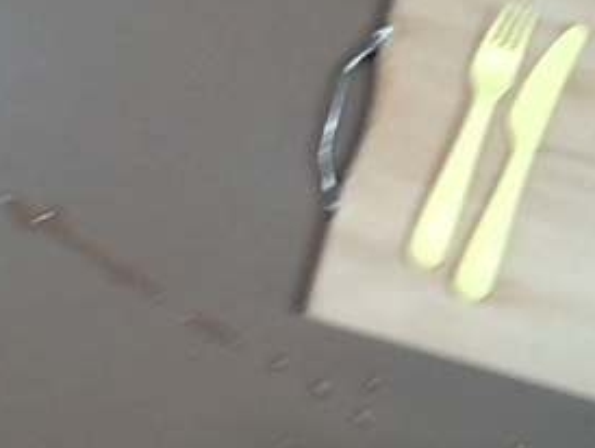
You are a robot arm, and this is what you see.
Is pixel <170, 109> nearer than 840mm to the camera or not? yes
How far does the camera sit from pixel <94, 40>? 480mm
Camera-to-pixel <570, 83> range? 515mm
How far from the camera would you say pixel <246, 375> is? 499mm
What depth would a depth sensor at the camera report for pixel <155, 66>? 486mm
Is pixel <131, 94> out past 900mm from the camera? no
From where this photo was taken, how far away is pixel <580, 183>? 516mm
